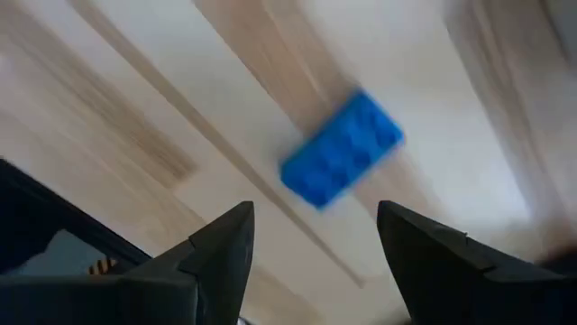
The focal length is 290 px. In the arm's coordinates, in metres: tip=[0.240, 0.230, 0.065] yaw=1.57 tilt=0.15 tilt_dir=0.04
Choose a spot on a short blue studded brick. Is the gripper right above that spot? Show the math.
Short blue studded brick: pixel (341, 159)
Spot straight below the gripper: (310, 139)
Offset right in the picture ≈ 0.017 m
Offset up in the picture ≈ -0.008 m
Picture right, in the arm's axes = (cos(yaw), sin(yaw)) = (cos(1.57), sin(1.57)) = (0.001, 1.000)
Picture up, in the arm's axes = (-sin(yaw), cos(yaw)) = (-1.000, 0.001)
Move = offset right × picture right + offset up × picture up = 0.017 × (0.001, 1.000) + (-0.008) × (-1.000, 0.001) = (0.008, 0.017) m
New position = tip + move = (0.240, 0.230) + (0.008, 0.017) = (0.248, 0.247) m
Distance to move = √(0.008² + 0.017²) = 0.019 m
Lined up (within 0.02 m)? 0.019 < 0.02, so yes
